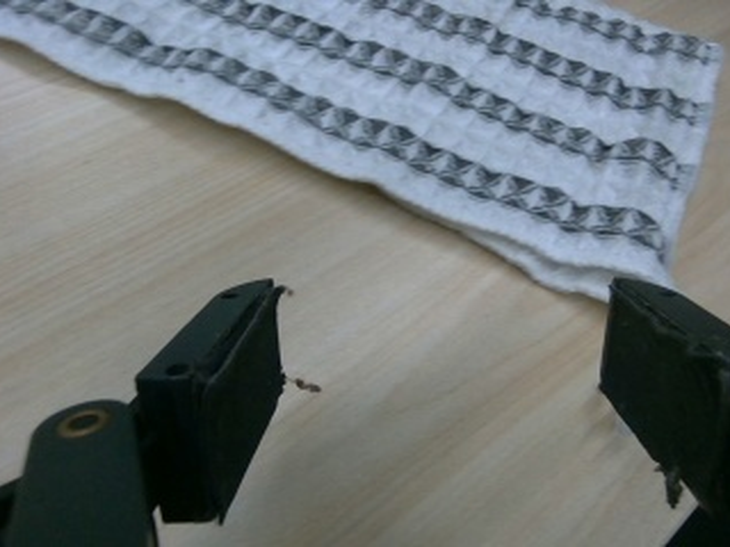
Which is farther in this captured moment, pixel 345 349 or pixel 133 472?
pixel 345 349

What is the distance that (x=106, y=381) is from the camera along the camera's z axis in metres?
0.118

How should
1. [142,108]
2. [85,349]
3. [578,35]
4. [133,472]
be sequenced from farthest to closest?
[578,35] > [142,108] > [85,349] > [133,472]

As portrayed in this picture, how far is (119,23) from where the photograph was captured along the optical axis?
184 millimetres

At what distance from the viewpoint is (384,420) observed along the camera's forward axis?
11.6 centimetres

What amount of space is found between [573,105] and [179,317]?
149mm

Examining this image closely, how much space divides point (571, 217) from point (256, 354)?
0.106 meters

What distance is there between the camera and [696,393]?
0.066m

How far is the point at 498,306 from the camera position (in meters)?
0.134

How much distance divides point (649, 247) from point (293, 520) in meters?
0.120

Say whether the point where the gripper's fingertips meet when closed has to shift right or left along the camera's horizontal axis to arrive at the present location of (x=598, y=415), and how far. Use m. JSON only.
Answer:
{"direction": "right", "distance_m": 0.040}

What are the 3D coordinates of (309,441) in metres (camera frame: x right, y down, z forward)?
(-0.012, 0.038, 0.113)

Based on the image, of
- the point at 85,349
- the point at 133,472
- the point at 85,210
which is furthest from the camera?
the point at 85,210

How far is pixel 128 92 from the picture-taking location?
6.59 inches

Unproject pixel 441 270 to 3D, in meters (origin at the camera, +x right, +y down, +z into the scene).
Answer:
(0.022, -0.001, 0.139)

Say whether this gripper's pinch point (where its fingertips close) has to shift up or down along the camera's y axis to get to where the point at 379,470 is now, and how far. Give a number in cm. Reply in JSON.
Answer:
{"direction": "down", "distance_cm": 3.8}

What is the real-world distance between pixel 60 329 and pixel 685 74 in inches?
8.88

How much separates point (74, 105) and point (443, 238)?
12.4 centimetres

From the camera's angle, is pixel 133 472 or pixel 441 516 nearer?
pixel 133 472

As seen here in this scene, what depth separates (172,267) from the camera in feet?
0.440

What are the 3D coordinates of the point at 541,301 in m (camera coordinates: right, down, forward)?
(0.050, 0.008, 0.135)

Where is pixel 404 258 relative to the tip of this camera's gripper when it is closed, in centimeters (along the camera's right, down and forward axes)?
(-0.8, -1.1, 2.9)

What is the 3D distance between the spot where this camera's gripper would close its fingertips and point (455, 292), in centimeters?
2.5

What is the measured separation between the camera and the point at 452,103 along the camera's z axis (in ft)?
0.552

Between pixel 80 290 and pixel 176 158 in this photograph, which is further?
pixel 176 158

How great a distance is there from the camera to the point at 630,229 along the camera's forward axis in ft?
0.465

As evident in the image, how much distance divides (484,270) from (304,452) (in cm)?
6.9
